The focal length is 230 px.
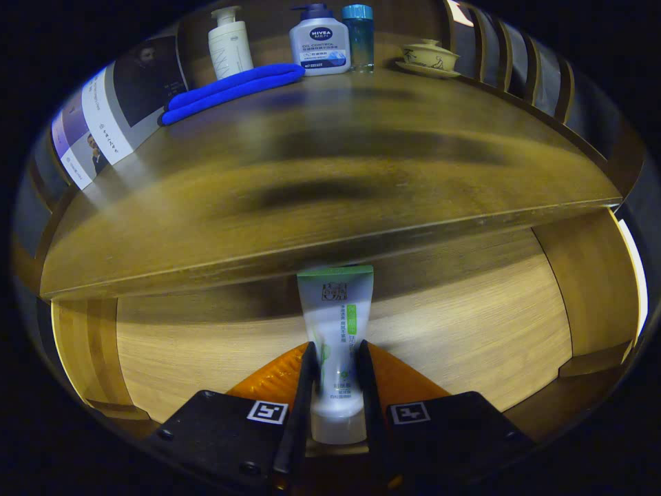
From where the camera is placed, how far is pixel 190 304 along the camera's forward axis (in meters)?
0.167

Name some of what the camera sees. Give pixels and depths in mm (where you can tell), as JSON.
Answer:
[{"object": "white pump bottle", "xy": [229, 43]}, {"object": "saucer", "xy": [430, 71]}, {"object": "open drawer", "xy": [469, 323], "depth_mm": 135}, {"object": "white-and-blue pump bottle", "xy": [319, 41]}, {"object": "rolled blue cloth", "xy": [231, 91]}, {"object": "translucent teal bottle", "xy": [358, 35]}]

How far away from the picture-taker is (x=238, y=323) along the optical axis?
0.510ft

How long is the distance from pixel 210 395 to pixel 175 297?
14.9 cm

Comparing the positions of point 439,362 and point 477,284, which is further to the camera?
point 477,284

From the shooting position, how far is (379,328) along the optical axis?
14.7 cm

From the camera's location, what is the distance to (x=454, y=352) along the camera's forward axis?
0.126 metres

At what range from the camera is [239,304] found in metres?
0.165

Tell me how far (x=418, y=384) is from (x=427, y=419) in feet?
0.108

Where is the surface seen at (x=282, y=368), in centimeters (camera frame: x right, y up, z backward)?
(-2.7, -7.5, -10.5)

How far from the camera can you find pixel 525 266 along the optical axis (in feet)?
0.490

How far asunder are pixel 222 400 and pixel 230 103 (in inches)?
9.10

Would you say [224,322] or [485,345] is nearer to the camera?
[485,345]

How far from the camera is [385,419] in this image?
0.184 ft

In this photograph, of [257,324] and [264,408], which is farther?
[257,324]

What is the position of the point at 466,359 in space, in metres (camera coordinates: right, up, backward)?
(0.097, -0.091, -0.121)

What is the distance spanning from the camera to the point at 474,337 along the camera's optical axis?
129mm

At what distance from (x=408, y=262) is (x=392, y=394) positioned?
120 mm
